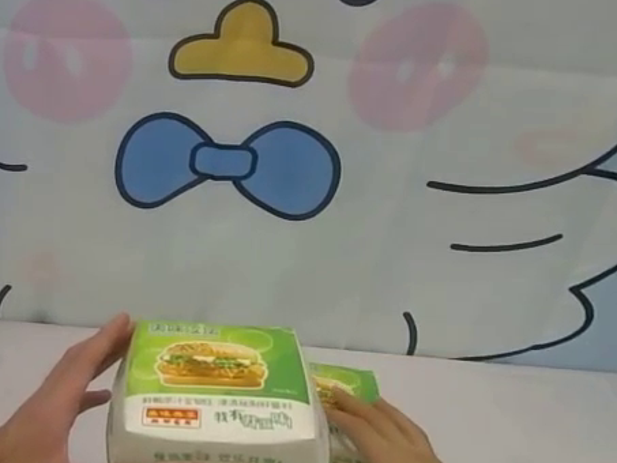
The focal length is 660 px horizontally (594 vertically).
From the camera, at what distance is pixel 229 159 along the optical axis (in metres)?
0.65

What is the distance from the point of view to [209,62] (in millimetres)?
602

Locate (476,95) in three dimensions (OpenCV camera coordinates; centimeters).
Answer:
(13.3, -12.7, 63.9)

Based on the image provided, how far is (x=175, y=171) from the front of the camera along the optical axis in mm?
635

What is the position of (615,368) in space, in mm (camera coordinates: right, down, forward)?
(298, 157, 805)

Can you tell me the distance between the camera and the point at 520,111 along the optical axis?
25.56 inches

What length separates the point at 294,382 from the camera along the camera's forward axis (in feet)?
1.28

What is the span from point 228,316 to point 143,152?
8.85 inches

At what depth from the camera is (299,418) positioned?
363 mm

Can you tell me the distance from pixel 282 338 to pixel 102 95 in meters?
0.29

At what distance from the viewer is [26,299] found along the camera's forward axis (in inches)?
26.13

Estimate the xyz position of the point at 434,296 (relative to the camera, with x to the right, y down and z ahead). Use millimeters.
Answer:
(120, 73, 741)

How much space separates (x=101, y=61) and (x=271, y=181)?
20.4 cm

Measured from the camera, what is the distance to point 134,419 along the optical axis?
1.133ft

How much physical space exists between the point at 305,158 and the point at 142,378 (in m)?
0.33

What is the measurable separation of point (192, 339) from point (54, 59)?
30.4 cm

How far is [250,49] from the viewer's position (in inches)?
23.73
